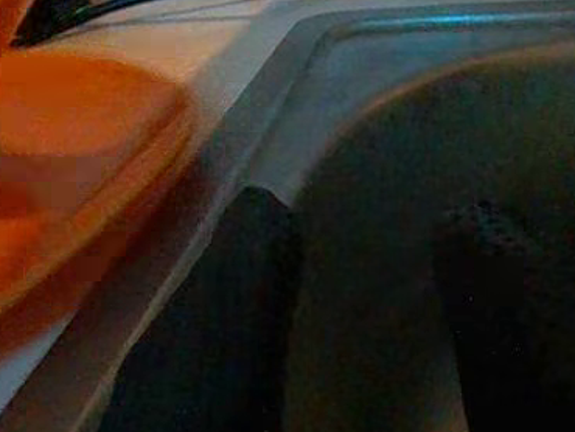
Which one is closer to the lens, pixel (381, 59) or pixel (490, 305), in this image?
Pixel (490, 305) is closest.
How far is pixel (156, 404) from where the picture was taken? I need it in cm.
About 6.3 cm.
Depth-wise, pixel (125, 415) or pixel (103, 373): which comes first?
Pixel (125, 415) is the nearer one.
